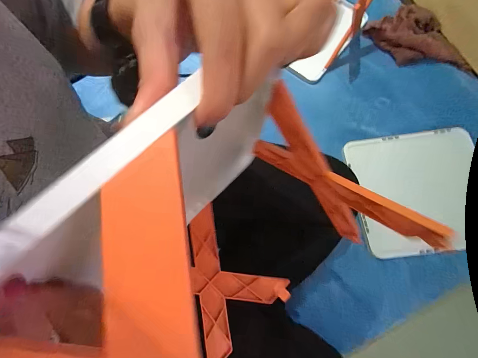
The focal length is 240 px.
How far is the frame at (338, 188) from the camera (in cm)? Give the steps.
Edges: (271, 95), (448, 249)
Physical size ≈ 21.4 cm
Apparent size = √((448 - 271)² + (249 - 95)²) = 235 px
Depth = focal length · physical size / apparent size = 240 · 21.4 / 235 = 21.9 cm
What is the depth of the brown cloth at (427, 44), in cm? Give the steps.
Edges: (399, 7), (477, 77)
Physical size ≈ 23.6 cm
Apparent size = √((477 - 399)² + (77 - 7)²) = 105 px
Depth = focal length · physical size / apparent size = 240 · 23.6 / 105 = 53.9 cm
